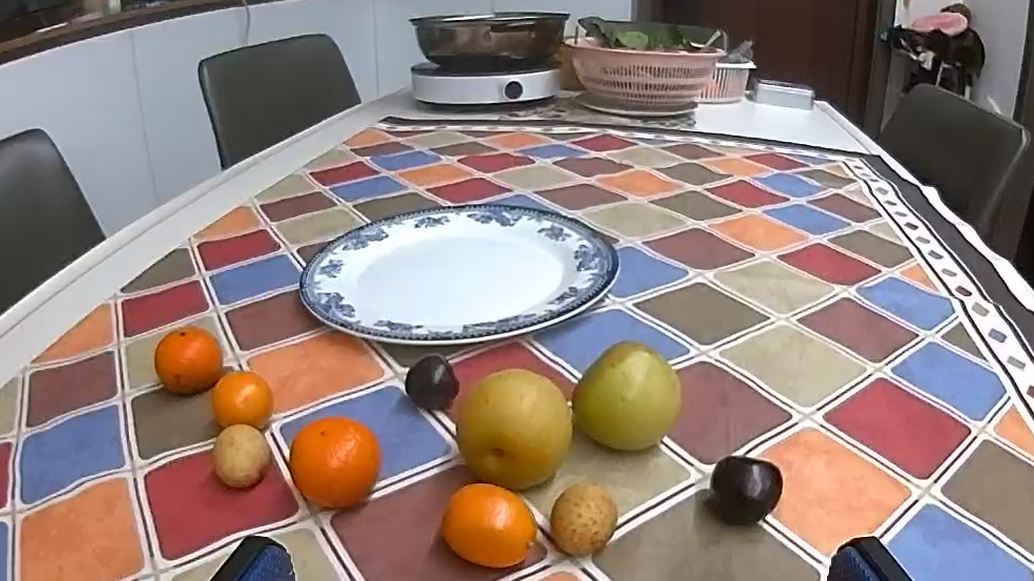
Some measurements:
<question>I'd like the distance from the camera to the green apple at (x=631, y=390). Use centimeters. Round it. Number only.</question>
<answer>27</answer>
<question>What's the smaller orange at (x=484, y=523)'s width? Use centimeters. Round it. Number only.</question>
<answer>3</answer>
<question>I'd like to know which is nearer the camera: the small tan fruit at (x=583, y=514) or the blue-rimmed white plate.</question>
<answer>small tan fruit</answer>
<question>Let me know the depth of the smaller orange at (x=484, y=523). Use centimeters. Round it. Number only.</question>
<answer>23</answer>
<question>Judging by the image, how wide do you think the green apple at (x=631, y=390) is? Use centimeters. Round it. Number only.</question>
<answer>4</answer>
